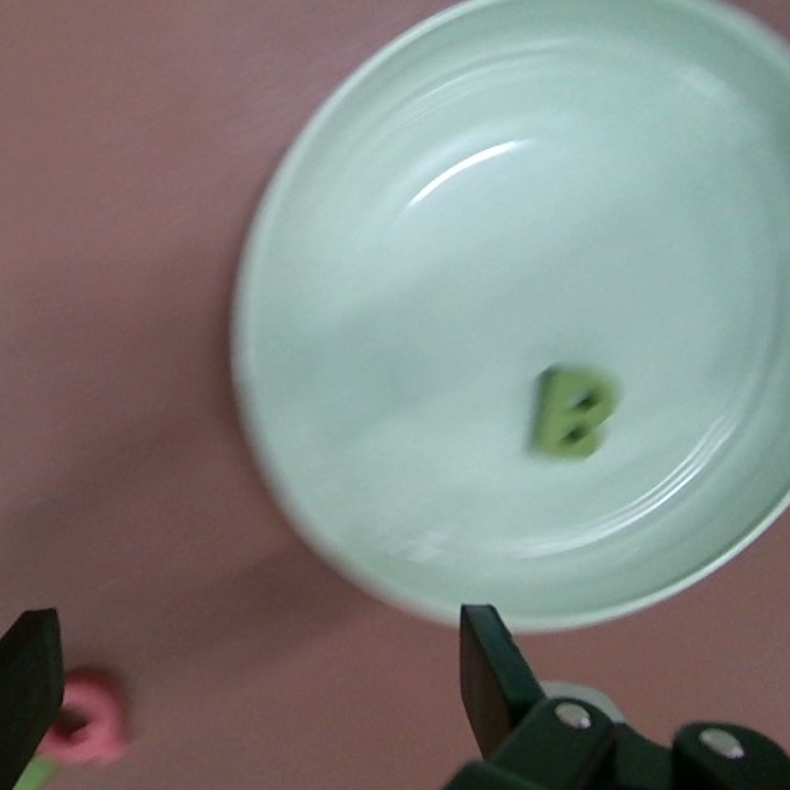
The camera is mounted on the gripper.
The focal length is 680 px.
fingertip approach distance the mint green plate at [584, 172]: 6.5 centimetres.
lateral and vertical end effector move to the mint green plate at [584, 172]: Right: 10.1 centimetres, up: 11.7 centimetres.
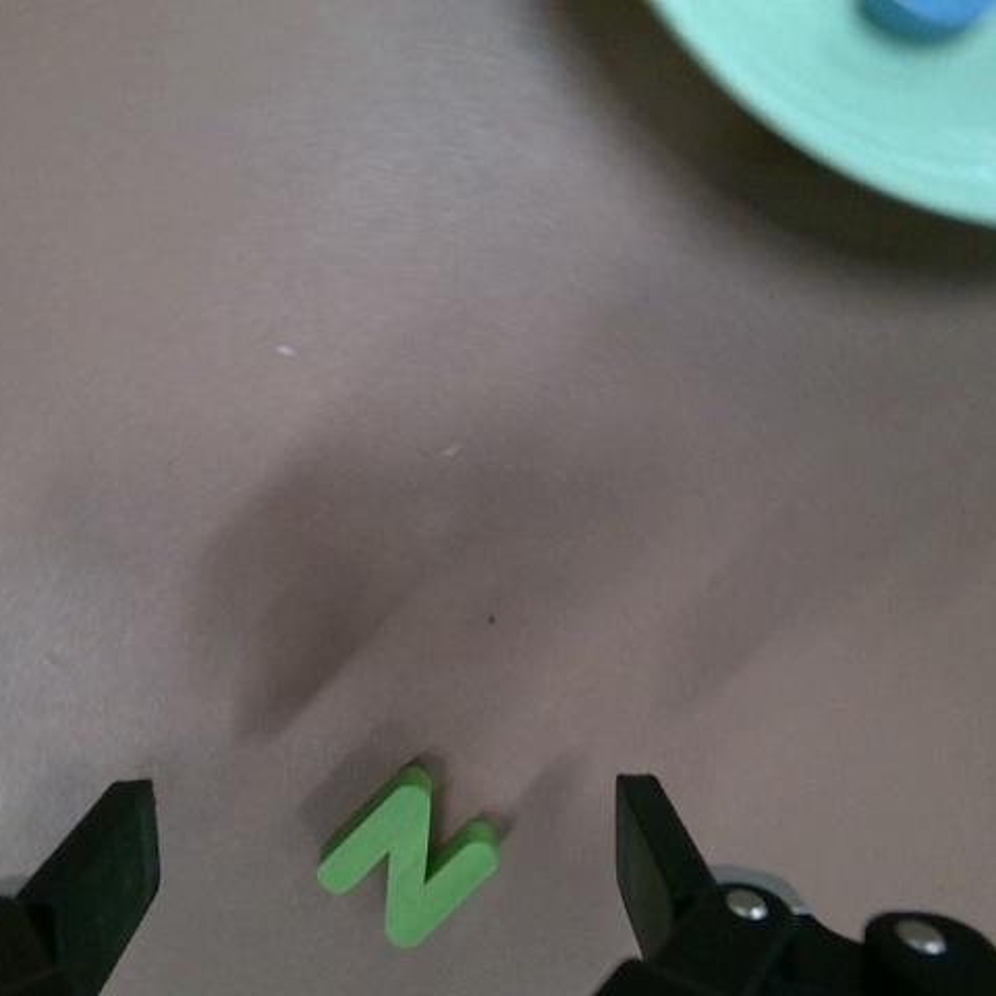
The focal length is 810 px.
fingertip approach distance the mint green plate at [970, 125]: 0.5 centimetres.
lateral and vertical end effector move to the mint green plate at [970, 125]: Right: 11.4 centimetres, up: 13.3 centimetres.
